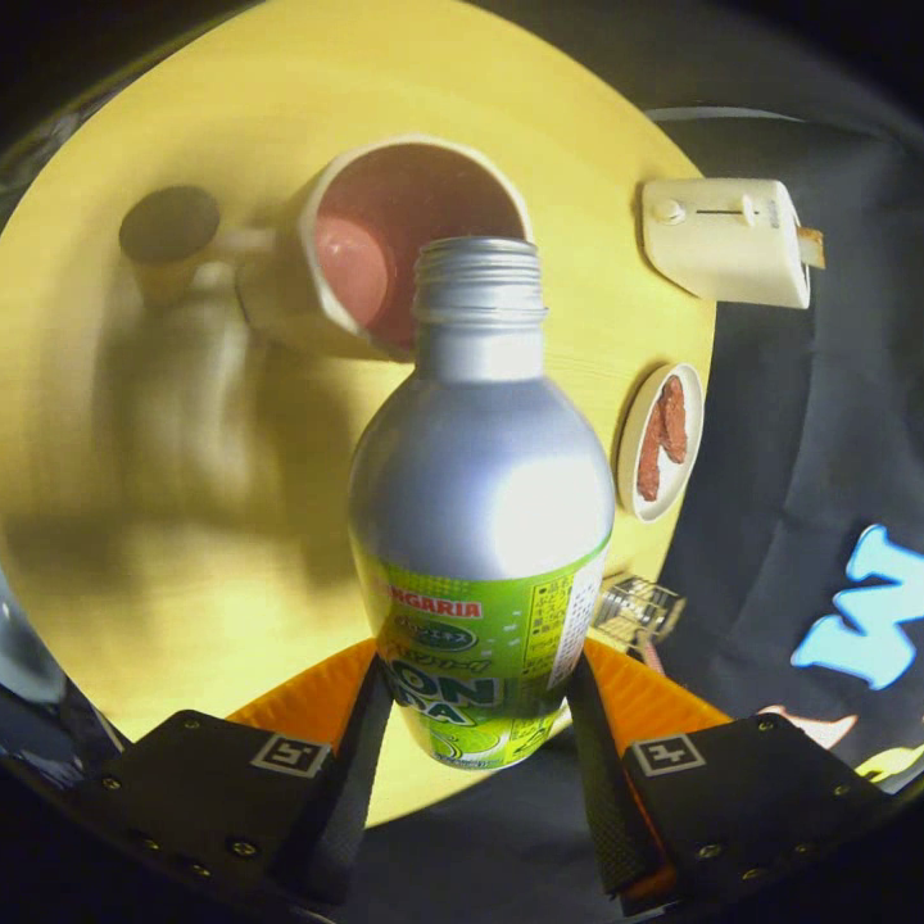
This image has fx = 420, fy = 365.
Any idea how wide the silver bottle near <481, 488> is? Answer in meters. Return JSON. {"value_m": 0.057}
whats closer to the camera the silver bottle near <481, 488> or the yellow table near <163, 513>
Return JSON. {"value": "silver bottle"}
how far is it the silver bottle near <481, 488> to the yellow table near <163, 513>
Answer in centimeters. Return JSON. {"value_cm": 20.4}
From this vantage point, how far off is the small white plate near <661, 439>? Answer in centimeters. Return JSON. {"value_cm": 47.1}
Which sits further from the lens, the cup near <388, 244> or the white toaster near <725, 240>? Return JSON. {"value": "white toaster"}
